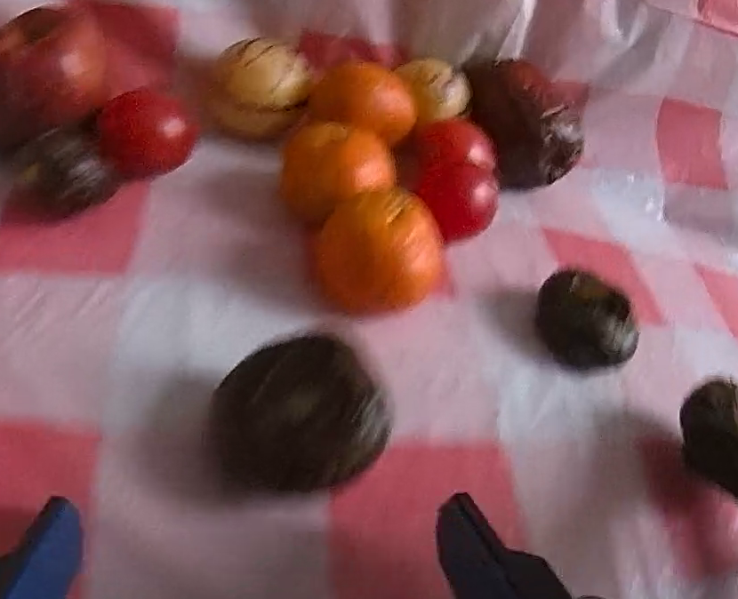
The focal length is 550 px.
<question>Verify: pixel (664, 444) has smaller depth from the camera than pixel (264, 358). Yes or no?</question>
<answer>No</answer>
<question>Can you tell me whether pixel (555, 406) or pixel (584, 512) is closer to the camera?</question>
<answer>Pixel (584, 512)</answer>
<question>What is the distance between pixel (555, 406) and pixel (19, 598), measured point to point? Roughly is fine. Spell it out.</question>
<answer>Sixteen centimetres</answer>
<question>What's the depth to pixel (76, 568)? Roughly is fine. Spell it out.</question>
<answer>Nine centimetres</answer>
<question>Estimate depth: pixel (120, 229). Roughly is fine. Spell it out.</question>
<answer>Eighteen centimetres</answer>
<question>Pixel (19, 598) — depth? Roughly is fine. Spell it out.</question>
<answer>Six centimetres</answer>
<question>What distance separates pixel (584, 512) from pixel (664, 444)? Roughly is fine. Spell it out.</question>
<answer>Five centimetres</answer>
